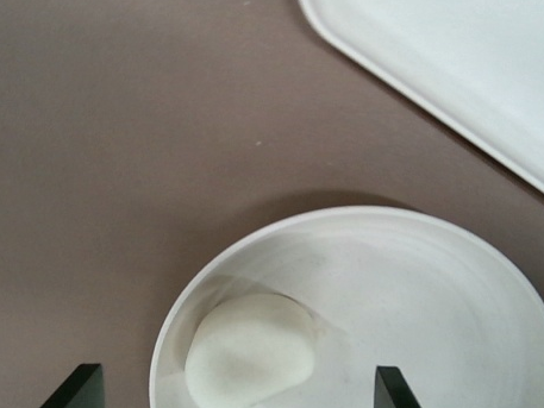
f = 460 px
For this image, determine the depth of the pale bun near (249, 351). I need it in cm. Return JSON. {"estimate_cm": 20.6}
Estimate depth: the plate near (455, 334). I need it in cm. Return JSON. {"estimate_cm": 23.0}
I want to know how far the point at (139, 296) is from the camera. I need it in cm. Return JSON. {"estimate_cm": 23.6}
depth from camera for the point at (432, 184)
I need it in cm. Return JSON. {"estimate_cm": 21.8}
